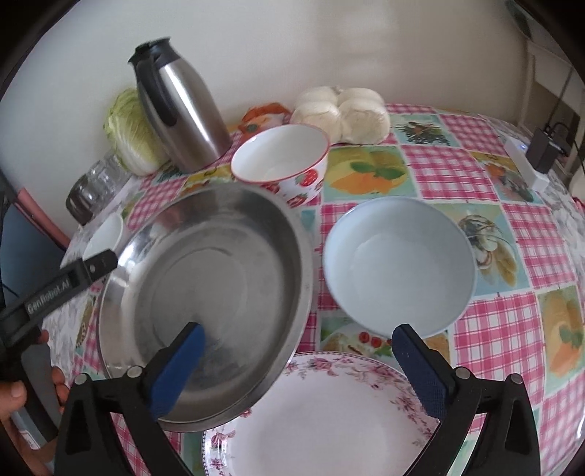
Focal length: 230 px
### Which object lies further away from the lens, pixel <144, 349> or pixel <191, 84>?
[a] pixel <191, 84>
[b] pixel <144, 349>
a

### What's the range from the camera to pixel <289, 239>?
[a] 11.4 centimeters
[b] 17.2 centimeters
b

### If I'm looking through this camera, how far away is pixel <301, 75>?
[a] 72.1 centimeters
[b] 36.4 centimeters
b

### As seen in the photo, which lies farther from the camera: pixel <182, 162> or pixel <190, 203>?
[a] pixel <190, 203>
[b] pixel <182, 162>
b

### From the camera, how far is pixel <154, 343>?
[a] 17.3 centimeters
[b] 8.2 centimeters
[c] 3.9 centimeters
a

